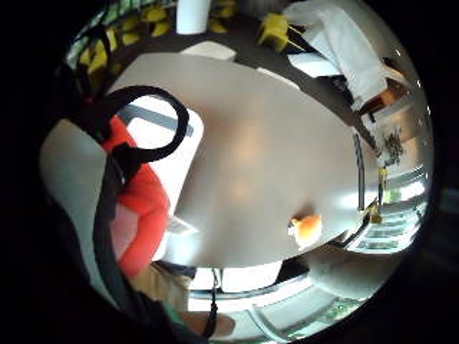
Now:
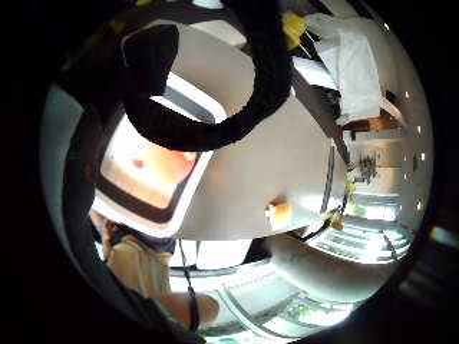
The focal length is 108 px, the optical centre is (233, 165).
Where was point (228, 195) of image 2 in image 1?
[231, 214]
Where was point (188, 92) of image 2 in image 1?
[164, 109]
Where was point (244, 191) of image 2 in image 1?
[252, 207]
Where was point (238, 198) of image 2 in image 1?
[246, 217]
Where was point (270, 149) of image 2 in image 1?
[278, 150]
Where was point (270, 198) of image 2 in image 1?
[293, 211]
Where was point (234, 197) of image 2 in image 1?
[239, 215]
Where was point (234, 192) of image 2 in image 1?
[238, 210]
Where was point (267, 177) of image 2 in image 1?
[281, 184]
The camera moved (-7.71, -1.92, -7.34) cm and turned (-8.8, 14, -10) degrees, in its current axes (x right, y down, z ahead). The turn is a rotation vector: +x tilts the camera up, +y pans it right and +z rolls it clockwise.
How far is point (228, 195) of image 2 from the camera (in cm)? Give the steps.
Same point in image 1: (231, 214)
Lens distortion: small
Without the rotation = (231, 214) rotated by (8.8, -14, 10) degrees = (198, 193)
Parallax in x = 198 − 228 = -30 px
Pixels from centre = 198 − 233 = -35 px
Depth = (focal length × move right − pixels from centre × move ahead) / parallax = (108 × (-7.71) − (-35) × (-7.34)) / (-30) = (-832.68 − 256.9) / (-30) = -1089.58 / (-30) = 36.3 cm
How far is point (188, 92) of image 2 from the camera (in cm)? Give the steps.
Same point in image 1: (164, 109)
Lens distortion: too large to triangulate
Depth ≈ 22.7 cm
